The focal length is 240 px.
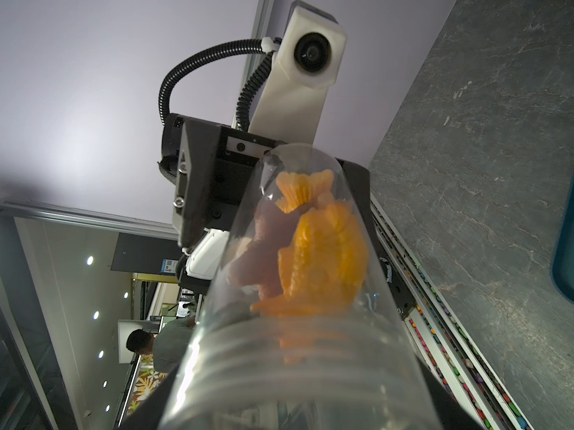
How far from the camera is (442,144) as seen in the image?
0.46 m

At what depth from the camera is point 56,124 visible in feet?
1.85

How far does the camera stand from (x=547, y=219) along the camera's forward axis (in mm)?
296

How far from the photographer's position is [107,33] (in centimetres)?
48.2

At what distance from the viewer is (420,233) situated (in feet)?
1.58

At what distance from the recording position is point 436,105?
493 mm

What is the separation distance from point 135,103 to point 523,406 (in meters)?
0.83

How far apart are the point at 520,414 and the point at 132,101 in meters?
0.85

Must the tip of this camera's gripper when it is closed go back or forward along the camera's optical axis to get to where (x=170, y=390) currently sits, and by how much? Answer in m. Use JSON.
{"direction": "back", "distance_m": 0.032}

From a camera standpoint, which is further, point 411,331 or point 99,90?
point 99,90

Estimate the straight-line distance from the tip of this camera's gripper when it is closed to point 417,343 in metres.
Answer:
0.47

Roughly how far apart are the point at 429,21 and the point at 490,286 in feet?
1.77

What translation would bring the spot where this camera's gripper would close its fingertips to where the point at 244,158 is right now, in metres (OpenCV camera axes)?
(-0.030, -0.080, 0.049)

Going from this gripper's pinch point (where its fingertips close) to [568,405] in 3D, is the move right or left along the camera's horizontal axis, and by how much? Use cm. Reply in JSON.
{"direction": "right", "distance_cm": 30.8}

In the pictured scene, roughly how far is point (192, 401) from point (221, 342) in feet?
0.07

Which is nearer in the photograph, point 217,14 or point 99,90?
point 217,14

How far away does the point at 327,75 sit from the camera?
0.12m

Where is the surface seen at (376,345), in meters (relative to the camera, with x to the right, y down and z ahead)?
(0.023, 0.031, 0.062)

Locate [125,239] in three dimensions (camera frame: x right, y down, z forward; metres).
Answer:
(-0.541, 0.077, 0.837)

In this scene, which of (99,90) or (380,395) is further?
(99,90)

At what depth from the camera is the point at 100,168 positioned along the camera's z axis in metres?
0.63

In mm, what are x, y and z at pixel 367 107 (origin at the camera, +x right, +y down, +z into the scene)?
(212, -262, 614)

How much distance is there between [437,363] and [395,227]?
254mm

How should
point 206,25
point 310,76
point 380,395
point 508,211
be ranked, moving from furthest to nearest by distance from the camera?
point 206,25 > point 508,211 > point 310,76 > point 380,395

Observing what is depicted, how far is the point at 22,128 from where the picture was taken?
56.1cm

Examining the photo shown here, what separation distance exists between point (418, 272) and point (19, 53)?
883 mm

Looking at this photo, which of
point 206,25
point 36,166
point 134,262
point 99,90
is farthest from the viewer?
point 134,262
